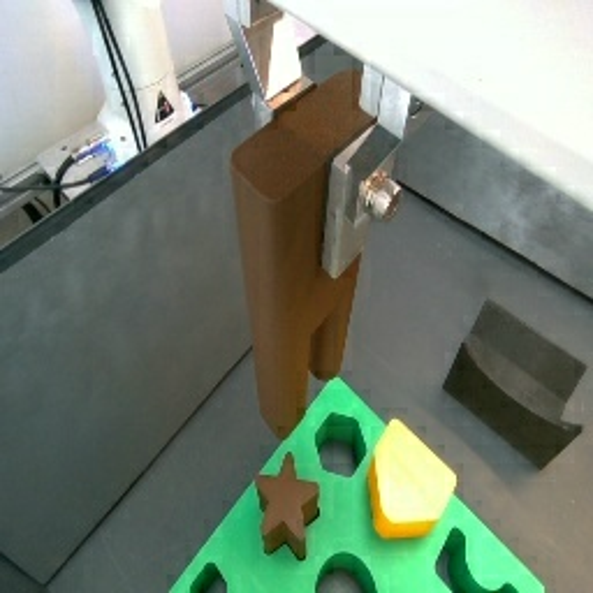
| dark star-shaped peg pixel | (288, 506) |
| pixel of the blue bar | no blue bar in this image |
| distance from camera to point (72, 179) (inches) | 25.6 |
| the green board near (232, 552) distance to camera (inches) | 12.6 |
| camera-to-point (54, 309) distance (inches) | 14.1 |
